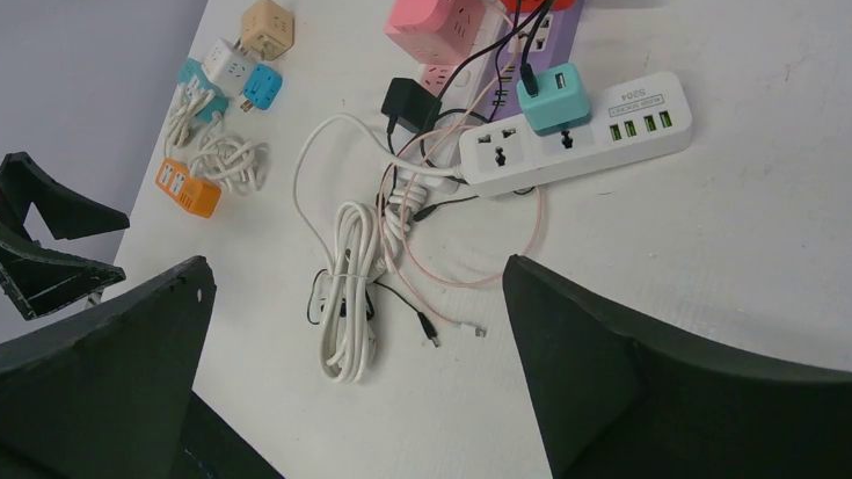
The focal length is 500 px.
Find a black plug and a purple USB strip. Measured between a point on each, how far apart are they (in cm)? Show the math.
Black plug: at (409, 107), depth ≈ 43.4 cm
Purple USB strip: at (560, 43), depth ≈ 41.1 cm
Gap in the image plane ≈ 13.2 cm
Depth gap = 43.4 − 41.1 = 2.3 cm
Straight-line distance = √(gap in the image plane² + depth gap²) = √(13.2² + 2.3²) = 13.4 cm
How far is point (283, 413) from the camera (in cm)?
53.4
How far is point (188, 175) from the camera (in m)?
0.75
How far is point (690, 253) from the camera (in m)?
0.33
